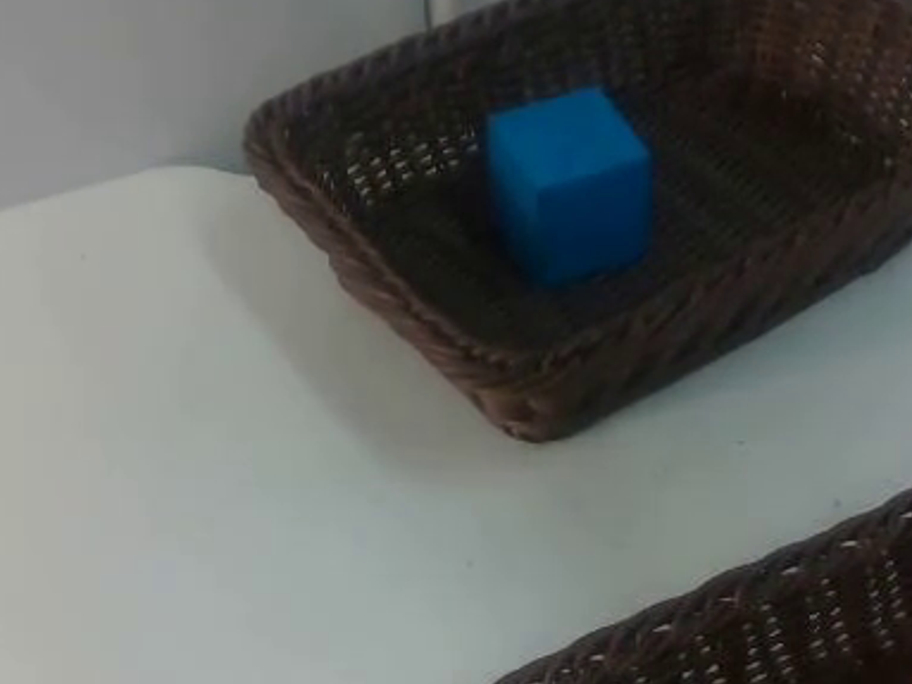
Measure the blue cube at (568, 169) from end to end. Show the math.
Actual span ≈ 6.9 cm
Edge pixels: (550, 101), (596, 272)
Span in pixels = √((596 − 550)² + (272 − 101)²) = 177 px
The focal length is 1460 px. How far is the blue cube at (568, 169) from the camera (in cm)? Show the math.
Depth = focal length × actual span ÷ span in pixels = 1460 × 6.9 ÷ 177 = 56.9 cm
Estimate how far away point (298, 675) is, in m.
0.503
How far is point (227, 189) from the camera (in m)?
0.661
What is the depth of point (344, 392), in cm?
58.6
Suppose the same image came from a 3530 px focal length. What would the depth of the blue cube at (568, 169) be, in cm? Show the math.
Depth = focal length × actual span ÷ span in pixels = 3530 × 6.9 ÷ 177 = 137.6 cm
